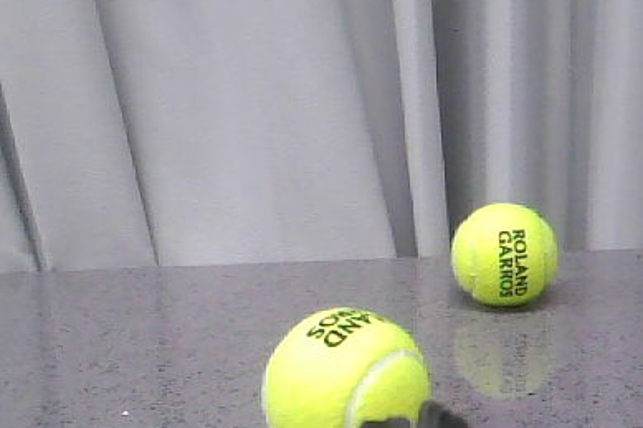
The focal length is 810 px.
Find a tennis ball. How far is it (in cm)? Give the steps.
Position in the image: (346, 369)
Edges: (269, 425), (411, 337)
Apparent size = sqrt((411 - 269)^2 + (425 - 337)^2) = 167 px
Real size ≈ 6.6 cm
Depth = focal length * real size / apparent size = 810 * 6.6 / 167 = 32.0 cm
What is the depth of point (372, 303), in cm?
55.9
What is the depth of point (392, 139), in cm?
65.9
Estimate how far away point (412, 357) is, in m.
0.326
